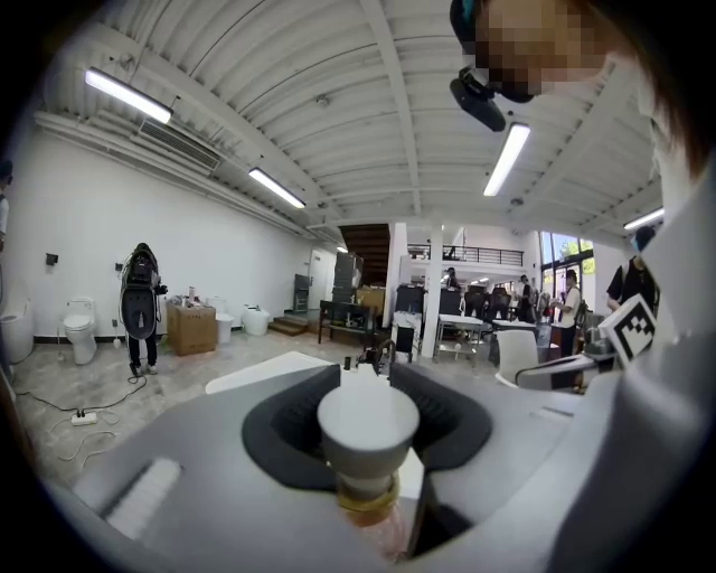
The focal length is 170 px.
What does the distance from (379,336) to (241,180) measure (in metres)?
4.01

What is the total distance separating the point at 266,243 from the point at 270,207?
84.6 cm

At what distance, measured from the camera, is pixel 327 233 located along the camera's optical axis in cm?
465.3

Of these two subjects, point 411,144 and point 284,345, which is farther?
point 284,345

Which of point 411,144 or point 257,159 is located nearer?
point 411,144

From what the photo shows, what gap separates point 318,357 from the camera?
2.53 meters

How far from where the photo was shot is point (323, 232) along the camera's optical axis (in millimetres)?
4526

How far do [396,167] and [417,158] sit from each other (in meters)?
0.34

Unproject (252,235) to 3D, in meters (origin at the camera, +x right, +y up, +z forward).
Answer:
(-2.357, 1.075, 3.196)

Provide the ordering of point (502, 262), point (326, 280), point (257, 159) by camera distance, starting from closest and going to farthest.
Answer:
point (257, 159) → point (326, 280) → point (502, 262)

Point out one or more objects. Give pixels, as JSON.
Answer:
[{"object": "white cap", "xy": [366, 423]}, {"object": "person", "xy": [141, 301]}]

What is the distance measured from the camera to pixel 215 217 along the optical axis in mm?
2378

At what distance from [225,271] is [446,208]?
4470 millimetres

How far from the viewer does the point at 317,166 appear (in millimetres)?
2199

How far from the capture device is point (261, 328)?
303.0 cm

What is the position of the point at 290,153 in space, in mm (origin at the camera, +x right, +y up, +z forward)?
(-995, 1845, 1906)

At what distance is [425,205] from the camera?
9.974 feet

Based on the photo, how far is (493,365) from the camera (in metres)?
2.45
